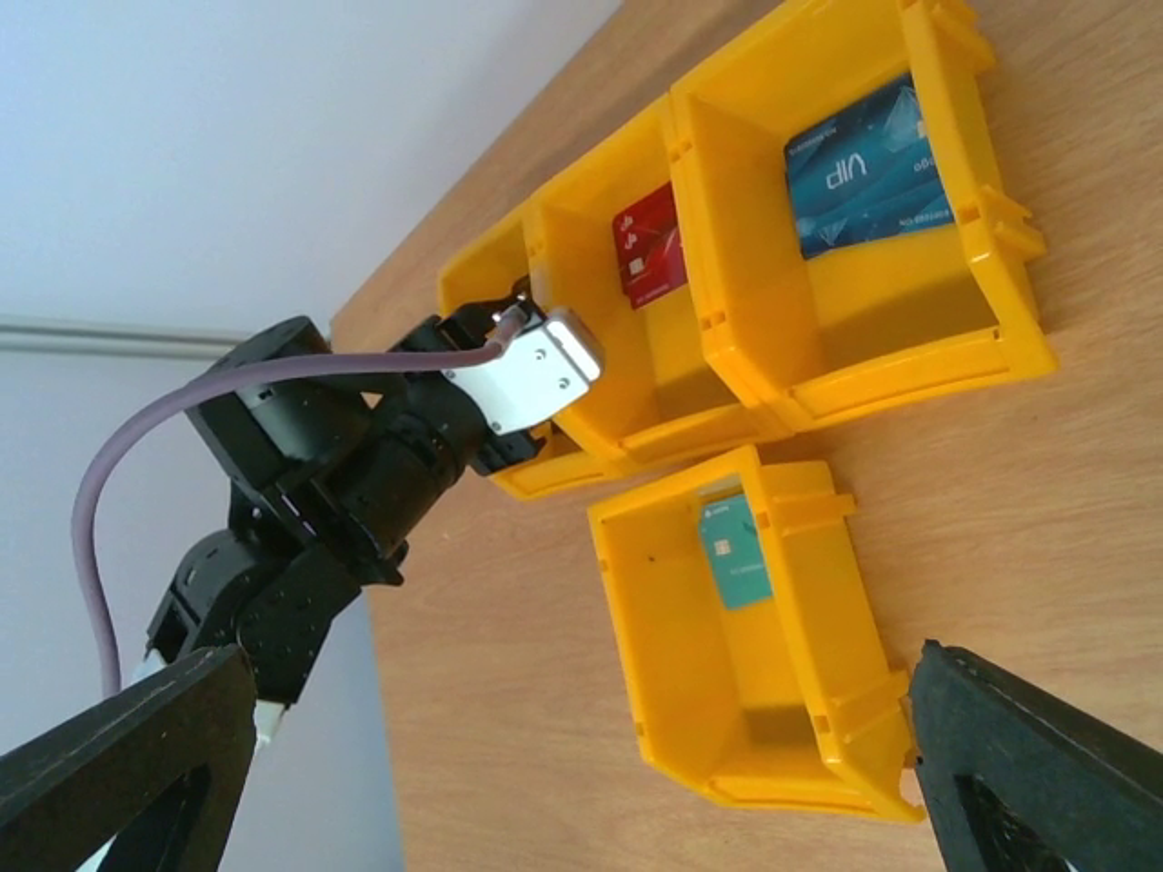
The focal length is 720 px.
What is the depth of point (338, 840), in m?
0.797
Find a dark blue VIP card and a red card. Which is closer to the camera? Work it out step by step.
Dark blue VIP card: pixel (862, 171), depth: about 35.2 cm
Red card: pixel (647, 240), depth: about 44.5 cm
Depths: 35.2 < 44.5
Closer: dark blue VIP card
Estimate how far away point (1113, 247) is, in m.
0.283
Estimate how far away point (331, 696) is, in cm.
83.7
